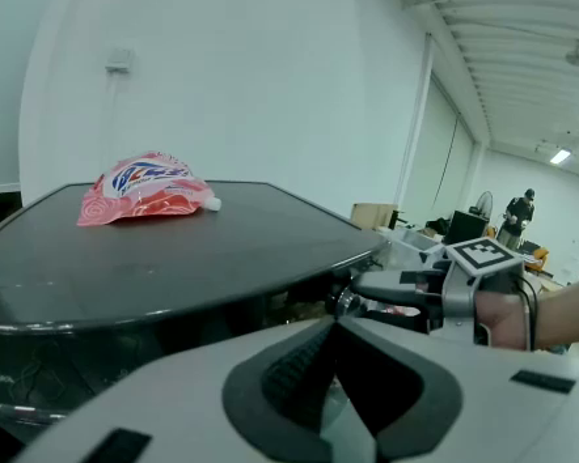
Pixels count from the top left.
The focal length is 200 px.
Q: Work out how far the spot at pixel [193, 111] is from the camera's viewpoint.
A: 0.68 metres.
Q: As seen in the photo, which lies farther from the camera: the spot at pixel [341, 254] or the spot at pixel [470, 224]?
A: The spot at pixel [470, 224].
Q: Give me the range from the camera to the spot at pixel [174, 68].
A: 0.57 metres.
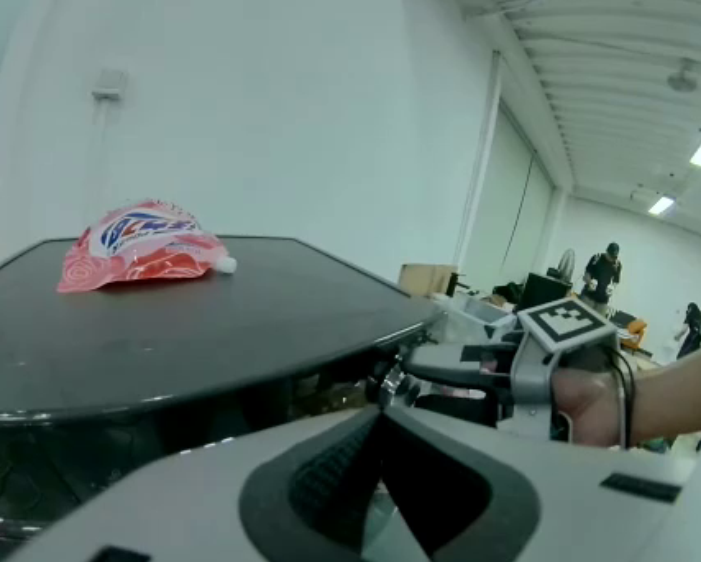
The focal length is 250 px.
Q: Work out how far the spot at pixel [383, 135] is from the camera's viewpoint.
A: 1.03 metres.
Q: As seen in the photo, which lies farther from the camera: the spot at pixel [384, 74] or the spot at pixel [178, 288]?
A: The spot at pixel [384, 74].
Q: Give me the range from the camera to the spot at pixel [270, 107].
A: 0.73 metres.
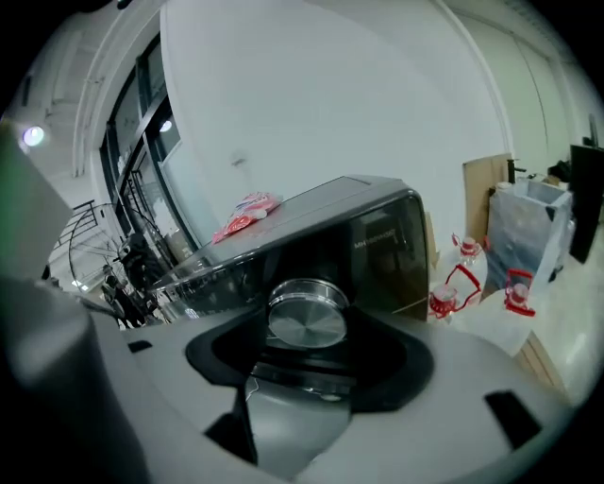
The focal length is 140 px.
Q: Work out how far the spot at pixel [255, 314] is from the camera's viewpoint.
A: 0.07 metres.
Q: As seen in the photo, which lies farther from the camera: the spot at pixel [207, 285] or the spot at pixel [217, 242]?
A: The spot at pixel [217, 242].
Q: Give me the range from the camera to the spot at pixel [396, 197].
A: 0.08 metres.
